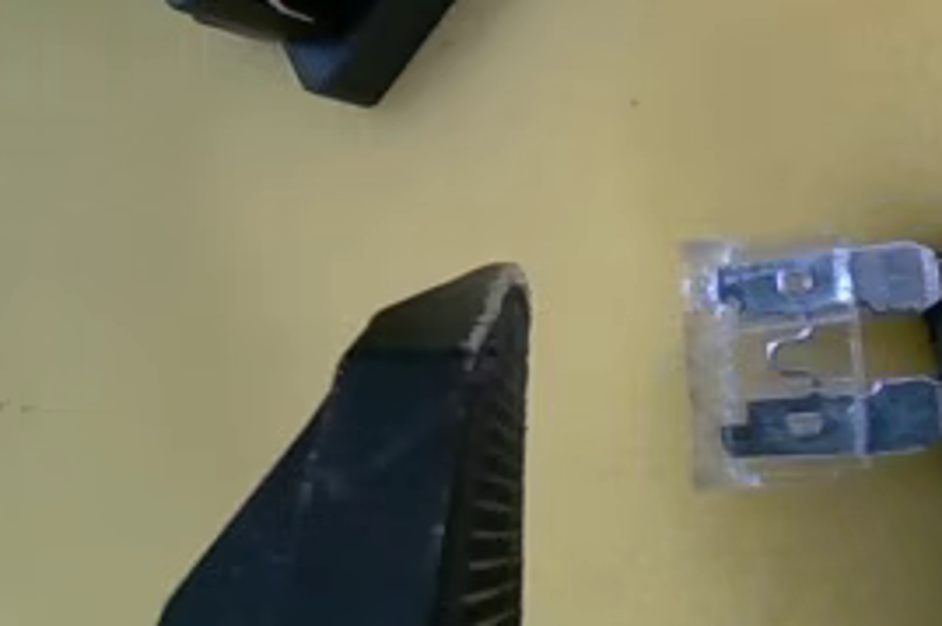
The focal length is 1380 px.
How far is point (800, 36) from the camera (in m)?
0.106
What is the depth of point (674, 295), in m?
0.111
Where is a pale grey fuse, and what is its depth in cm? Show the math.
Pixel: (803, 361)
Edges: (809, 246), (824, 462)
Span in the image = √((824 - 809)² + (462 - 246)²) = 217 px
Actual span ≈ 1.5 cm
Distance = focal length × actual span / span in the image = 1380 × 1.5 / 217 = 9.5 cm
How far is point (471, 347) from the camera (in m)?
0.081
